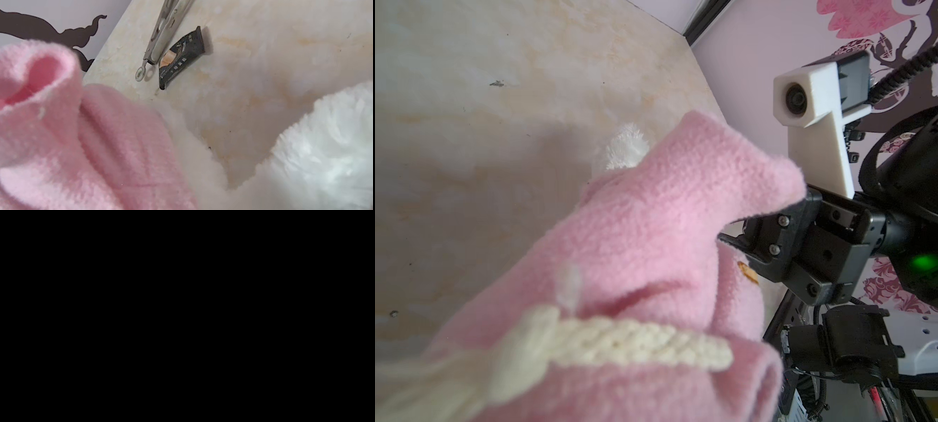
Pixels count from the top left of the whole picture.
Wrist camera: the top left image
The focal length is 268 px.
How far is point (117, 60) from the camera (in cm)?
52.4
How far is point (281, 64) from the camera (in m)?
0.265
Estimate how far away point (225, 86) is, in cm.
30.2
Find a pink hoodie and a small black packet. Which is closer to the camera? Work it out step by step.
Pink hoodie: pixel (75, 181), depth ≈ 8.2 cm
Small black packet: pixel (182, 57), depth ≈ 35.1 cm
Comparison: 8.2 < 35.1
Answer: pink hoodie
